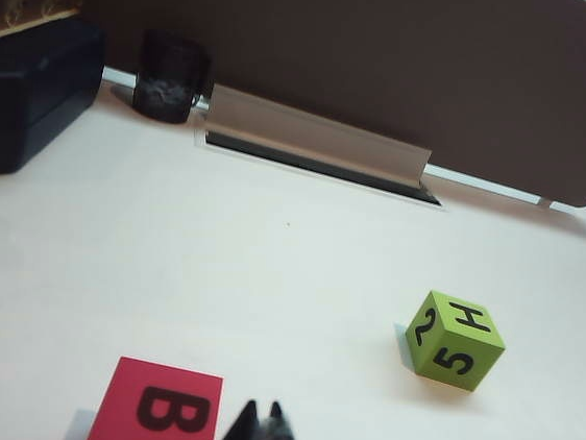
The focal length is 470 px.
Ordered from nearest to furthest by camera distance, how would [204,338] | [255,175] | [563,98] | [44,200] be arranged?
[204,338] → [44,200] → [255,175] → [563,98]

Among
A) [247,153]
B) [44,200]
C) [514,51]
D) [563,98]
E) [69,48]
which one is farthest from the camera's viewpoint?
[563,98]

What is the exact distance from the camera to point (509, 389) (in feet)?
1.288

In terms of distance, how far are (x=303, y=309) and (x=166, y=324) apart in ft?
0.383

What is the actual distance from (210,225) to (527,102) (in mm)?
616

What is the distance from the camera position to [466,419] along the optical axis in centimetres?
34.3

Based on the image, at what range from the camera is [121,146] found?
537 mm

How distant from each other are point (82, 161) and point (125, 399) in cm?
33.1

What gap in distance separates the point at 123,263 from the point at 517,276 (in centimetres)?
48.3

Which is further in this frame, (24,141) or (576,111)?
(576,111)

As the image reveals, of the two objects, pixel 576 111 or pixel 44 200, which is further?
pixel 576 111

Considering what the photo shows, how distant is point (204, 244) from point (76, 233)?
0.103 m

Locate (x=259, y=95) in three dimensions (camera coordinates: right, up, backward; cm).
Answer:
(-5.1, 18.9, -72.3)

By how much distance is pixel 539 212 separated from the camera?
0.910 m

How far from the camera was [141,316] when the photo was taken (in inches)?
12.78

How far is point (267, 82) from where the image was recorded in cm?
71.5

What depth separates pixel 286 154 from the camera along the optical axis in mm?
693

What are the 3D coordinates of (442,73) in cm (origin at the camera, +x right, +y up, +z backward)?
(23.5, 23.0, -74.4)

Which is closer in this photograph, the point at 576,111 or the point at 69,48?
the point at 69,48

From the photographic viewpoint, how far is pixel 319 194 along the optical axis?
61.3cm

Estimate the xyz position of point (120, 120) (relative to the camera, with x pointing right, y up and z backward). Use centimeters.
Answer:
(-21.4, 12.3, -60.0)

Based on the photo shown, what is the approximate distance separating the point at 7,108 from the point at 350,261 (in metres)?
0.330

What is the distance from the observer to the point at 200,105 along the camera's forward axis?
2.401 ft
